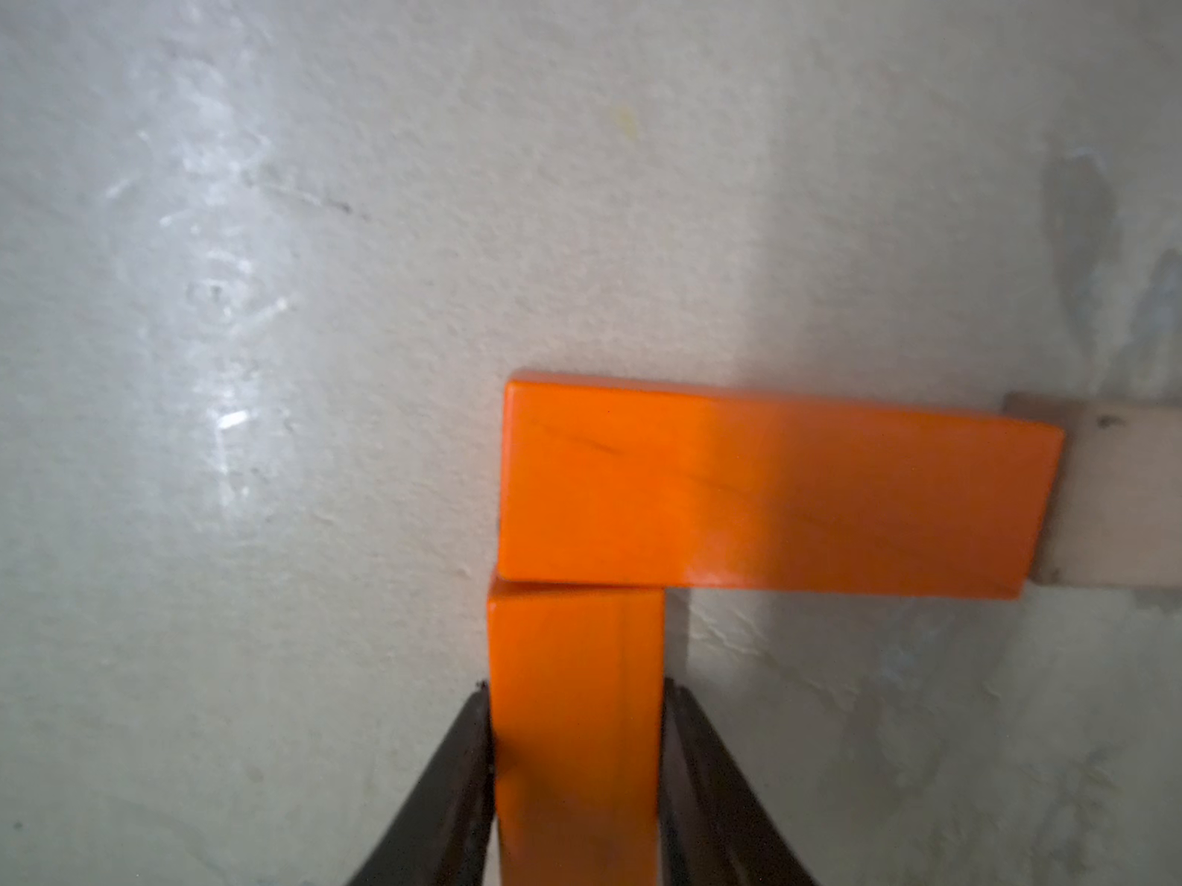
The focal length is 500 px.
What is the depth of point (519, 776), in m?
0.084
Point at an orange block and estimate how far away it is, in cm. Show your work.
Pixel: (660, 486)
Edge pixels: (502, 475), (1045, 505)
Apparent span = √((1045 - 502)² + (505 - 475)²) = 544 px
Real span ≈ 8.8 cm
Depth = focal length · real span / apparent span = 500 · 8.8 / 544 = 8.1 cm
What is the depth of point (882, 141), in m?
0.082
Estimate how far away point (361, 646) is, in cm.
9.3
